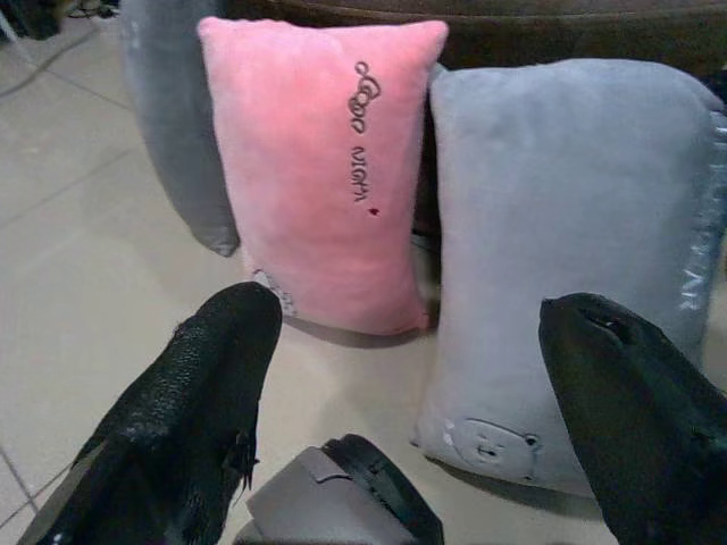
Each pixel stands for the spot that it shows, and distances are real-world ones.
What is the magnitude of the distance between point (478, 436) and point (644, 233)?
23.4cm

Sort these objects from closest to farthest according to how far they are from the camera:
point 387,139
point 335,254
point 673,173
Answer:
point 673,173, point 387,139, point 335,254

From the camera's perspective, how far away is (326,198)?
0.459 meters

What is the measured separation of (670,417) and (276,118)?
17.53 inches

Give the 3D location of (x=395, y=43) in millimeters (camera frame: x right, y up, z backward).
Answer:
(25, 198, -402)

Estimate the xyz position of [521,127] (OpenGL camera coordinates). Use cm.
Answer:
(12.6, 11.7, -37.7)

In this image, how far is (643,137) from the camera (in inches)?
13.37

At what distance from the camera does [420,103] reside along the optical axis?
412mm

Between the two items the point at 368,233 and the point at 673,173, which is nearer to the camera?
the point at 673,173

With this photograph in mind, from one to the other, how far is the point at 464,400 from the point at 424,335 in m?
0.174

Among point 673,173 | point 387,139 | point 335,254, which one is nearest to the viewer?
point 673,173

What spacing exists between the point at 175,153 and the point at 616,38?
1.771ft

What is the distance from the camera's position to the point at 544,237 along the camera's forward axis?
37.6cm

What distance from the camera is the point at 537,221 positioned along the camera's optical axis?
37.7 cm

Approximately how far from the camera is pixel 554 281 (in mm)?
378

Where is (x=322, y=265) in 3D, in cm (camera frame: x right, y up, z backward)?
(-5.1, 0.6, -51.9)

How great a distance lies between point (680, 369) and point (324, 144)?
398 mm

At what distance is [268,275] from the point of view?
593mm

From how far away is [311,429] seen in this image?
0.554 meters

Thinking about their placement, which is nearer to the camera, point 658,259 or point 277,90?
point 658,259

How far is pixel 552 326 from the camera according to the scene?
97 millimetres

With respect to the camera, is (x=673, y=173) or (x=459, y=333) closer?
(x=673, y=173)

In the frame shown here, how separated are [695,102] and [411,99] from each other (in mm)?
213
